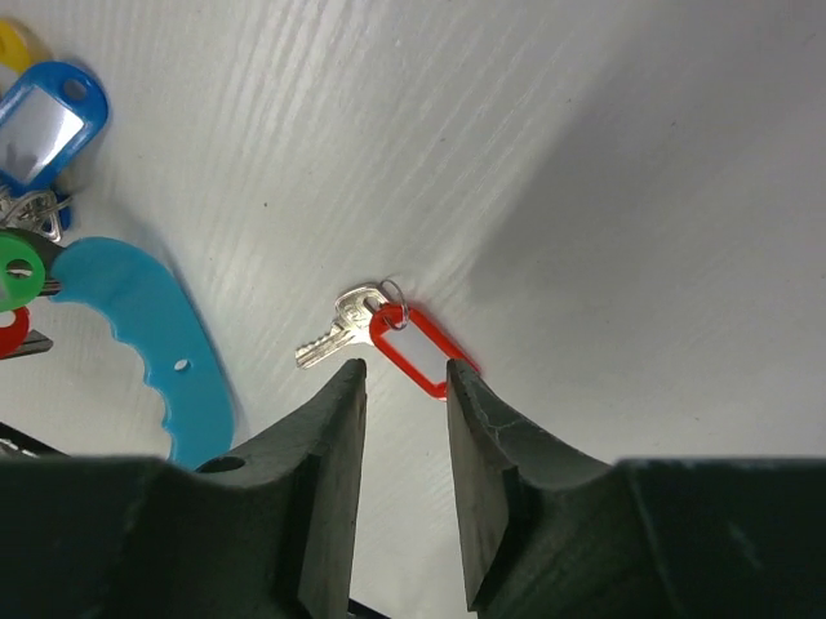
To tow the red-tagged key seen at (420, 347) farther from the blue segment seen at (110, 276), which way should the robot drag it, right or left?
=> right
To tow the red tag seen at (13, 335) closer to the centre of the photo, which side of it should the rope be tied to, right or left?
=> right
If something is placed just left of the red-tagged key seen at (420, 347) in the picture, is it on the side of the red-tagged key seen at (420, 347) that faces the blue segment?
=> yes
